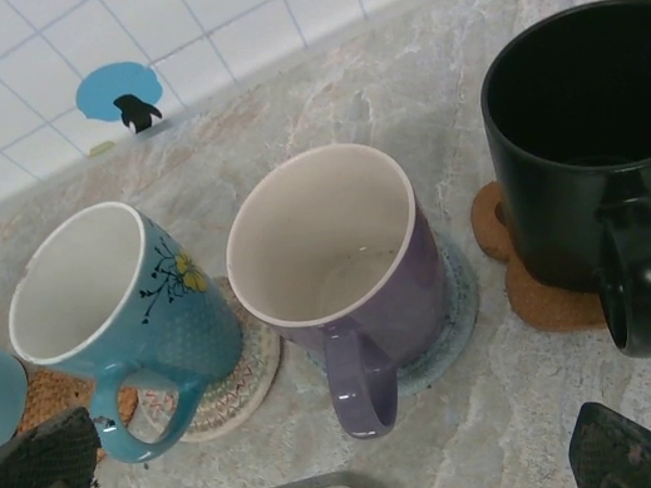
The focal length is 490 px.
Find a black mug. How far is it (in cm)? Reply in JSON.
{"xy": [601, 127], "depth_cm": 23.1}
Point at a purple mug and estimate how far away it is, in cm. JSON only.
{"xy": [338, 266], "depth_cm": 28.2}
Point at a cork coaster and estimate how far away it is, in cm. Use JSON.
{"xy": [532, 291], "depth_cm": 24.1}
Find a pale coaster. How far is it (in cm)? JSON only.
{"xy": [459, 304], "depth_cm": 25.4}
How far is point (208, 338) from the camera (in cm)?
25.6
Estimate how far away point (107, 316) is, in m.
0.271
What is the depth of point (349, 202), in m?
0.244
